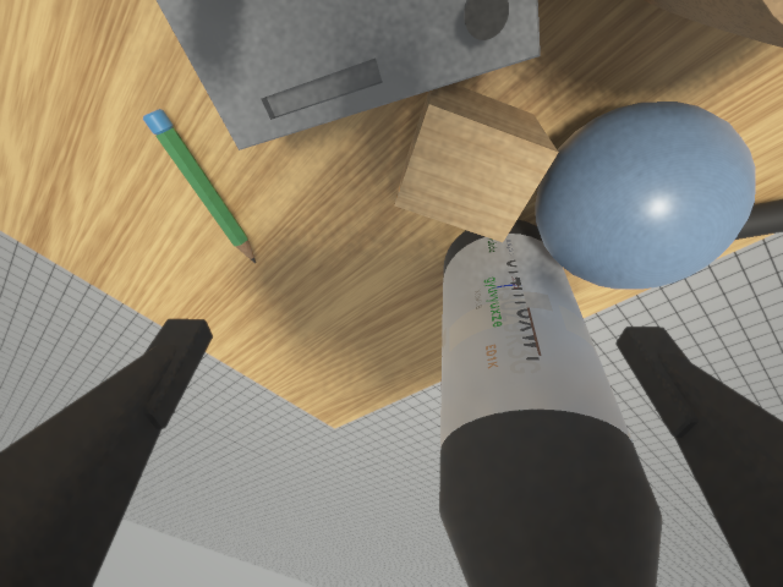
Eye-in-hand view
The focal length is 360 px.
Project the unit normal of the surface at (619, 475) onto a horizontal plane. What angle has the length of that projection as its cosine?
1 degree
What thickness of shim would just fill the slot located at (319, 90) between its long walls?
0.6cm
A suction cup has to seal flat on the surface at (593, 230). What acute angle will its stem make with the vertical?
37 degrees
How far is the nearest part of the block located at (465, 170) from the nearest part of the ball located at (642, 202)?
0.6cm
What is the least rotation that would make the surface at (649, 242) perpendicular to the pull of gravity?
10 degrees
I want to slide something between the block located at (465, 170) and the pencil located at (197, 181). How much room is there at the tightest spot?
9.8cm
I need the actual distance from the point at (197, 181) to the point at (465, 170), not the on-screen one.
13.5cm
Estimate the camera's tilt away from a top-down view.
41 degrees
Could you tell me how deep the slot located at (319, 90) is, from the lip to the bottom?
0.4cm
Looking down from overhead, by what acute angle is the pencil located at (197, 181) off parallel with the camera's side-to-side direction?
71 degrees
